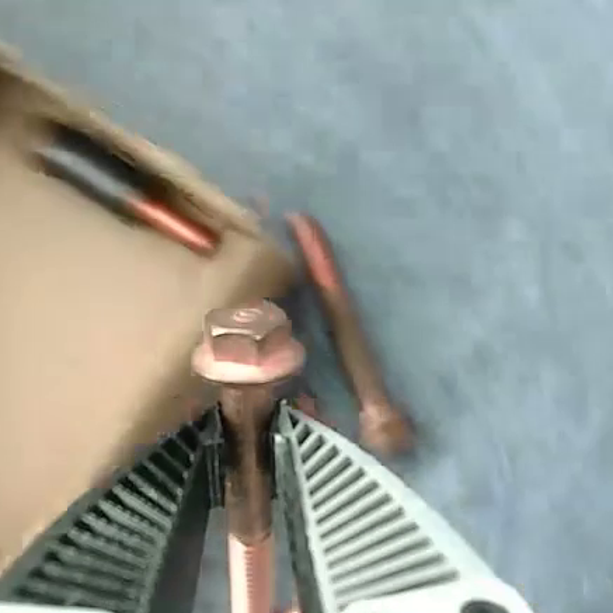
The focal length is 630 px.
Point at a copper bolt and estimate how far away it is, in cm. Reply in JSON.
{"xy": [386, 429], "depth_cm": 18.6}
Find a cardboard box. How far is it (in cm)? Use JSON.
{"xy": [11, 330], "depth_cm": 23.6}
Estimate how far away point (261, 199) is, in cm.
21.4
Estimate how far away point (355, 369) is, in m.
0.19
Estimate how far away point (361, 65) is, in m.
0.20
